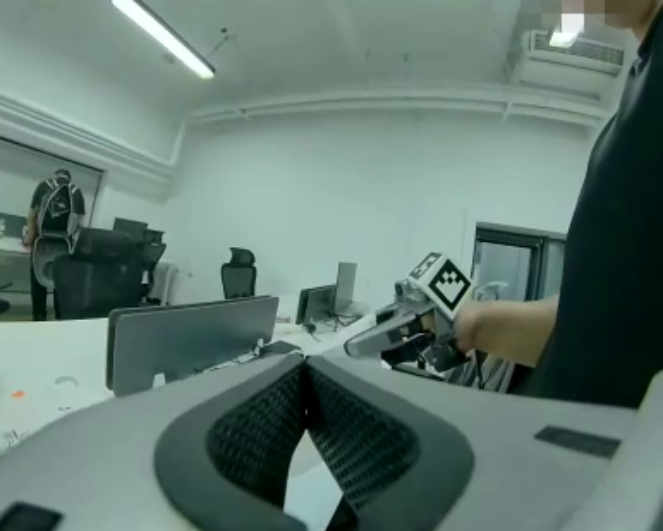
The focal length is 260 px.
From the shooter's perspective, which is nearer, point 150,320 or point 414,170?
point 150,320

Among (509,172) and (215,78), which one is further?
(215,78)

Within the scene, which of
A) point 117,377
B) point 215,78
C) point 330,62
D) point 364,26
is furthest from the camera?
point 215,78

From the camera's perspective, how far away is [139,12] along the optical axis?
114.8cm

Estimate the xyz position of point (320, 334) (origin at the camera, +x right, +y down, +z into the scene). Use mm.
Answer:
(-67, 435, 1632)

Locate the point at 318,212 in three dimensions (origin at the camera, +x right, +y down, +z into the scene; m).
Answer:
(-0.134, -0.570, 2.732)

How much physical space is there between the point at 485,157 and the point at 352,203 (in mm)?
1415

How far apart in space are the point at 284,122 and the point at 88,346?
9.970 feet

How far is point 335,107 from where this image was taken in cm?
245.2

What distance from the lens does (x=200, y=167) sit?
3.268 m

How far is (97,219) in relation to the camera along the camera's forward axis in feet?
8.546

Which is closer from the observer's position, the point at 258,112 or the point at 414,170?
the point at 414,170

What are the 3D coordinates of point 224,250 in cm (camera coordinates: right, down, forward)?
(-134.7, -17.6, 309.1)

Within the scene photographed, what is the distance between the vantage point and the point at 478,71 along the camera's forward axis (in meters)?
2.158

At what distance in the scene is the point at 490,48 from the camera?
73.38 inches

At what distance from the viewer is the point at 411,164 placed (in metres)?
2.457

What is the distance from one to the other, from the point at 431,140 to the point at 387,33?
117.2 centimetres

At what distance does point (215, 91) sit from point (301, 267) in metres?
2.846

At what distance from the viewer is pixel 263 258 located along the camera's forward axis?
2.920 metres

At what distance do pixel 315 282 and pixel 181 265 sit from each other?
2.032 meters

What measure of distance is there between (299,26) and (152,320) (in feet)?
9.469

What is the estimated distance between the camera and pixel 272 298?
1.220m

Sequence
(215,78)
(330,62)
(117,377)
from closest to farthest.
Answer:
(117,377)
(330,62)
(215,78)
